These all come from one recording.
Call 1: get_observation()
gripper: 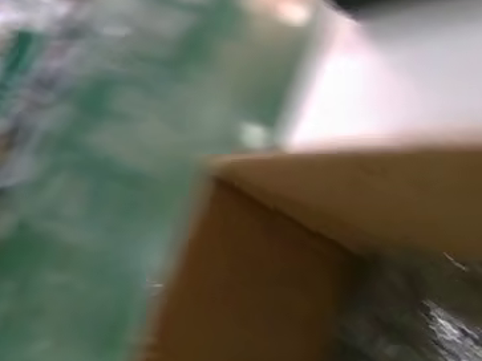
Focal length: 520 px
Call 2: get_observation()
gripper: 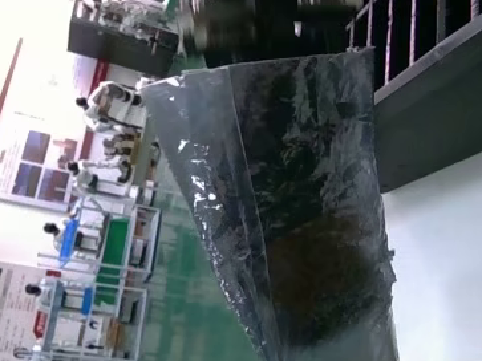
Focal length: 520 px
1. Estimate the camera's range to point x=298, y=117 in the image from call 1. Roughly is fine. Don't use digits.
twenty-one inches
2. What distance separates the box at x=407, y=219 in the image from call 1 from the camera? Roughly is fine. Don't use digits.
ten inches
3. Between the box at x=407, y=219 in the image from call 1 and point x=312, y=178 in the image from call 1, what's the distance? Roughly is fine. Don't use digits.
two inches
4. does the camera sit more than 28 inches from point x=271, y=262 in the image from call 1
no
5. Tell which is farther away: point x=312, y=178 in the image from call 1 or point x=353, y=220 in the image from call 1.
point x=353, y=220 in the image from call 1
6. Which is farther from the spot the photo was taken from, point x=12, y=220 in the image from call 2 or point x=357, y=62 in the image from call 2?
point x=12, y=220 in the image from call 2
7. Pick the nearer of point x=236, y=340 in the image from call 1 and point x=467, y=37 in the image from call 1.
point x=236, y=340 in the image from call 1
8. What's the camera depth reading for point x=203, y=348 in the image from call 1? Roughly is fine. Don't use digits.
eleven inches
